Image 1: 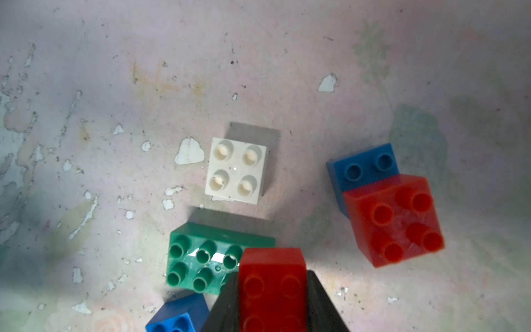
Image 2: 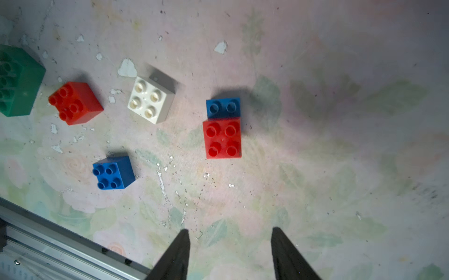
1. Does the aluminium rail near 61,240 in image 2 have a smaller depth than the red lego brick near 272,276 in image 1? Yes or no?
no
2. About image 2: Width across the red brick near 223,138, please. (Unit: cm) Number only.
3.2
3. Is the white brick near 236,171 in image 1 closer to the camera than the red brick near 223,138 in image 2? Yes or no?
yes
